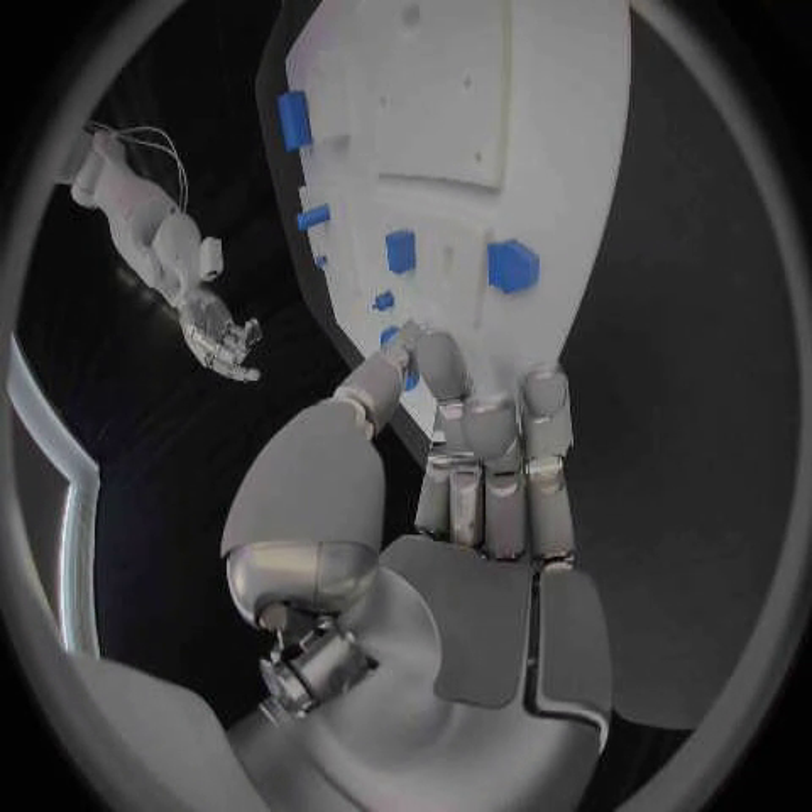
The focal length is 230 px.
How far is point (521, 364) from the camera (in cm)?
12.6
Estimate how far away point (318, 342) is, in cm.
96.3
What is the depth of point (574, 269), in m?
0.08
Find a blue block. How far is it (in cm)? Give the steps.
Location: (511, 266)
Edges: (513, 241), (513, 291)
Span in the image = 291 − 241 = 50 px
True span ≈ 2.0 cm
Depth = focal length × true span / span in the image = 230 × 2.0 / 50 = 9.2 cm
